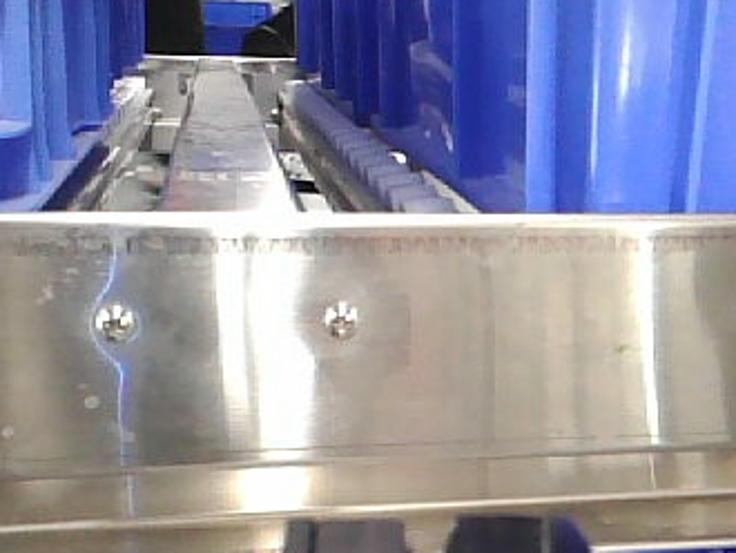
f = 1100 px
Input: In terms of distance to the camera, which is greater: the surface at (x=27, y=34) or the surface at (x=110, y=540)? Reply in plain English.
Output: The surface at (x=27, y=34) is deeper.
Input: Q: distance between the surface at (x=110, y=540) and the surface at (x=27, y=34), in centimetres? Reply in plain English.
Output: roughly 16.1 centimetres
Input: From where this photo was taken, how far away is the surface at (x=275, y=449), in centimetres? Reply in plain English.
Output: Close to 29.4 centimetres.
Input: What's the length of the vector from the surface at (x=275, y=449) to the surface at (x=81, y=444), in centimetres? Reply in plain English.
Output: The distance is about 4.9 centimetres.
